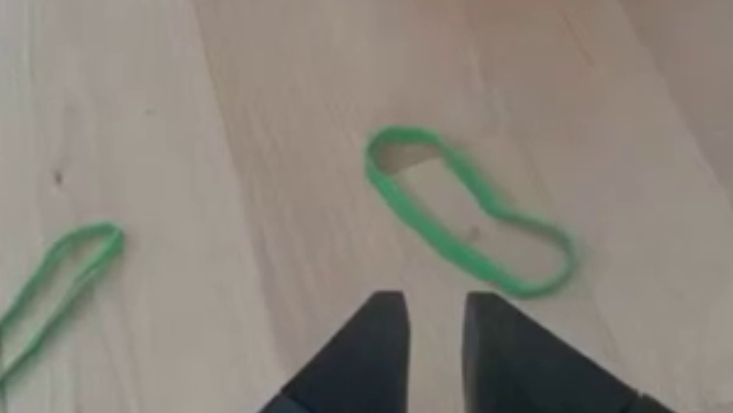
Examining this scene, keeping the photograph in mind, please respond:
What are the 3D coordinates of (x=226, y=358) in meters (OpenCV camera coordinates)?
(-0.044, 0.047, 0.247)

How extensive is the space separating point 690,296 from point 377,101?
11.6cm

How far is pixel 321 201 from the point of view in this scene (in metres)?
0.261

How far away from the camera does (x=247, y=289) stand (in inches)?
10.02

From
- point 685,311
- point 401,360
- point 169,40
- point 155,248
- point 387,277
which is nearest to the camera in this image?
point 401,360

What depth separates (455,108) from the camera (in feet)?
0.861

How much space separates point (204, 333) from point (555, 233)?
0.373ft

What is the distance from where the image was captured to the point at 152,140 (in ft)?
0.933

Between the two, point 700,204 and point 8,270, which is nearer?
point 700,204

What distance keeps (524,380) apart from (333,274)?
17.2 centimetres

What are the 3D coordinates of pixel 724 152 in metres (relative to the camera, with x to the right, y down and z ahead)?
(0.107, -0.016, 0.238)

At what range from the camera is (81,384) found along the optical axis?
0.254 metres

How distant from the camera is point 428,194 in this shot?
253 millimetres

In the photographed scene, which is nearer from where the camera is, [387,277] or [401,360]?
[401,360]

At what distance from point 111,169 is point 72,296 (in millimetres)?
47

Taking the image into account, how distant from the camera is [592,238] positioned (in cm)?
23.7

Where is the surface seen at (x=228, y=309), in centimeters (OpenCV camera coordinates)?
(-4.4, 3.3, 25.3)

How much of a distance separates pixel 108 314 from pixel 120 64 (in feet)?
0.320

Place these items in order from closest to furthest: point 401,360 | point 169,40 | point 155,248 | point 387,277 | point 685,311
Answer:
1. point 401,360
2. point 685,311
3. point 387,277
4. point 155,248
5. point 169,40

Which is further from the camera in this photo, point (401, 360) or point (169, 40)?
point (169, 40)

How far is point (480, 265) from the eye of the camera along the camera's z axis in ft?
0.789

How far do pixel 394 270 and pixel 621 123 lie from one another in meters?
0.084

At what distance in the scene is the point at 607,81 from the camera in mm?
255
